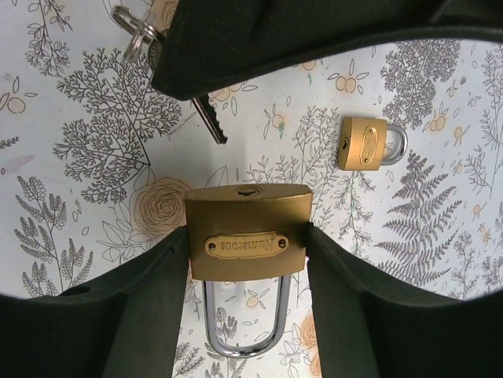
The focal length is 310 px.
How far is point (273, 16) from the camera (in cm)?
8.7
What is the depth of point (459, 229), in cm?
29.4
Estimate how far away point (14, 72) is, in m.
0.143
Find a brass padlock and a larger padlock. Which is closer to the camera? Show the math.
Brass padlock: at (362, 139), depth ~ 21.0 cm
Larger padlock: at (247, 230), depth ~ 13.7 cm
Depths: 13.7 < 21.0
Answer: larger padlock
